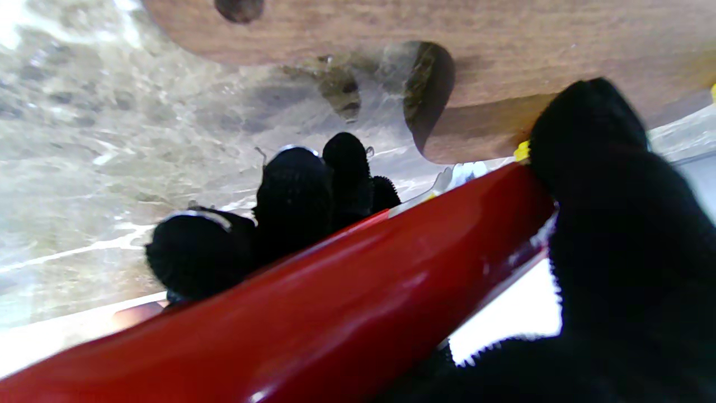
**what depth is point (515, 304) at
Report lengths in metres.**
0.485

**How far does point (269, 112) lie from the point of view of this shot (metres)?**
0.122

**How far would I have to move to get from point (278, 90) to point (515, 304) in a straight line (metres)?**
0.516

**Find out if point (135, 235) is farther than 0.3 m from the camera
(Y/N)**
N.

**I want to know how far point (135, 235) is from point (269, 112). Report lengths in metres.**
0.132

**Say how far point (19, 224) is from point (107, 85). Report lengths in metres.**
0.108

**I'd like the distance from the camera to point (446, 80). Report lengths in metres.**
0.120

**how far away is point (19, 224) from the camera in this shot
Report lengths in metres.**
0.141

